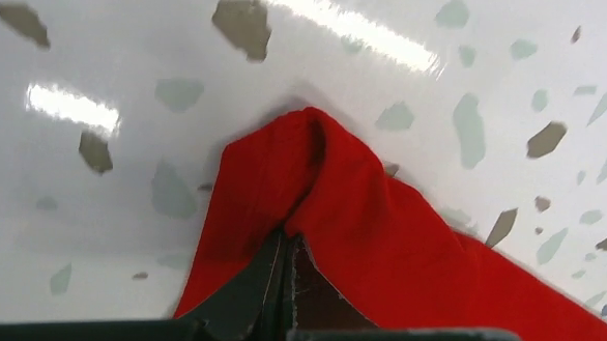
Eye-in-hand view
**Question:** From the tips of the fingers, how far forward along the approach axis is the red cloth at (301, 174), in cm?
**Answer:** approx. 1.1 cm

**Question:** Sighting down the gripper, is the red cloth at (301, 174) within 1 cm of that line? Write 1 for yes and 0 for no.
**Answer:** 0

